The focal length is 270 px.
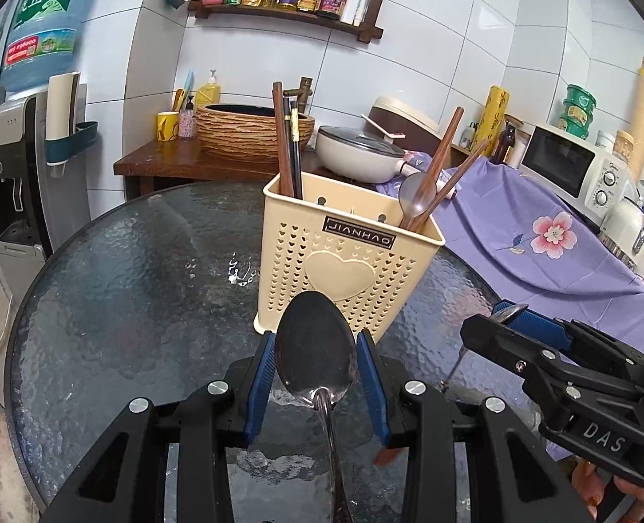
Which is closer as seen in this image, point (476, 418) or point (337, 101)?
point (476, 418)

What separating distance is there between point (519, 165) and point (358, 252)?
1077 mm

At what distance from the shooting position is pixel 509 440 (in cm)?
4.9

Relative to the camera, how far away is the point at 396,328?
335 millimetres

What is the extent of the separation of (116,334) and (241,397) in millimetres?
240

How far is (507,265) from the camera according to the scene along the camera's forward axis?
65.7 centimetres

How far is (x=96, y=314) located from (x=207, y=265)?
0.547ft

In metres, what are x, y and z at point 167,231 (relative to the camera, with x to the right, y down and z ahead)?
(-0.246, -0.049, 0.384)

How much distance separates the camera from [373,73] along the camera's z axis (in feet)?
3.088

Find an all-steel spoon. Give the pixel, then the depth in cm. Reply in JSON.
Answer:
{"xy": [316, 354], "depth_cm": 10.9}

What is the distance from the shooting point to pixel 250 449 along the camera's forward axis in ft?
0.575

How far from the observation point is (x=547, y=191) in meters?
0.689

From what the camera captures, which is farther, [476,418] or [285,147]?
[285,147]

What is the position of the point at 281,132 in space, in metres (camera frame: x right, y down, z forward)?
(-0.035, -0.111, 0.215)

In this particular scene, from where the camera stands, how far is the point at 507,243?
2.327 feet

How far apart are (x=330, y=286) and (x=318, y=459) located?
0.492 feet

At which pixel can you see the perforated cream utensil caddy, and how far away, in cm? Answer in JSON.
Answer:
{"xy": [345, 265], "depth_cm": 21.4}

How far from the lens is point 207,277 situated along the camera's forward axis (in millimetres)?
327

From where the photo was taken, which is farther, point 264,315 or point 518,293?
point 518,293
